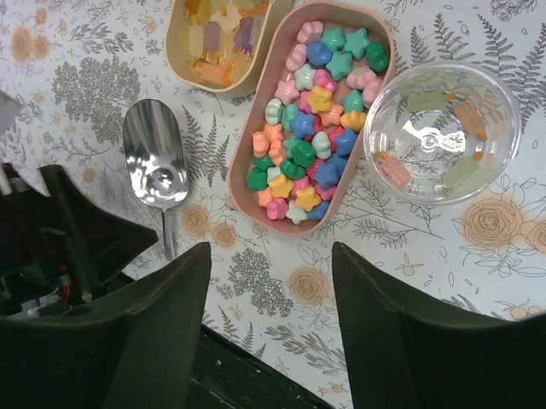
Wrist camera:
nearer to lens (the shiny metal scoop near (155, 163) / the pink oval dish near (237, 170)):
the pink oval dish
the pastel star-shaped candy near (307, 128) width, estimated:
20 mm
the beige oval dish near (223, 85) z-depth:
324 mm
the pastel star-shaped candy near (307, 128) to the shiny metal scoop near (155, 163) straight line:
184 mm
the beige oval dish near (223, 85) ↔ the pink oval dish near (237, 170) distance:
85 mm
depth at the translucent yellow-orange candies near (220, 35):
330 mm
